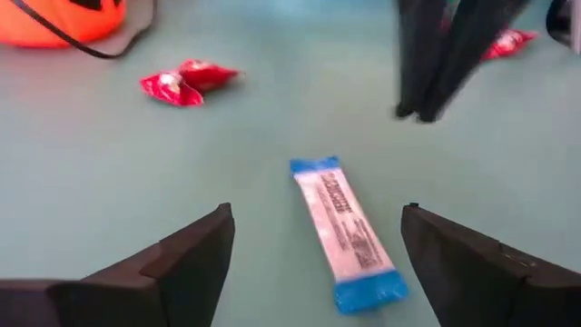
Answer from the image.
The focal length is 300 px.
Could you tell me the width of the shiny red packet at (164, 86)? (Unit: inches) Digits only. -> 1.0
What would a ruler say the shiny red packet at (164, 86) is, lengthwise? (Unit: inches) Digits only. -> 1.6
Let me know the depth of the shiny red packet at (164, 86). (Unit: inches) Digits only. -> 8.8
